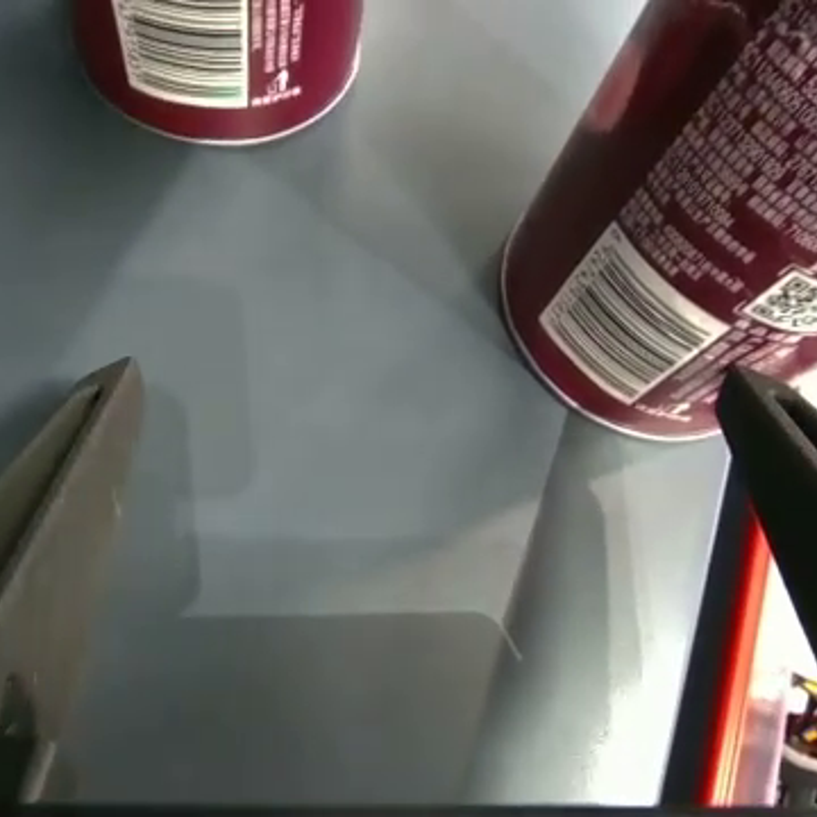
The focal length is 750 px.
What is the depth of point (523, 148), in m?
0.175
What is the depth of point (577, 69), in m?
0.186
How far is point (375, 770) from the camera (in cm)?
12.4
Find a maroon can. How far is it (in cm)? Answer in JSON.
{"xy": [223, 71], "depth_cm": 14.6}
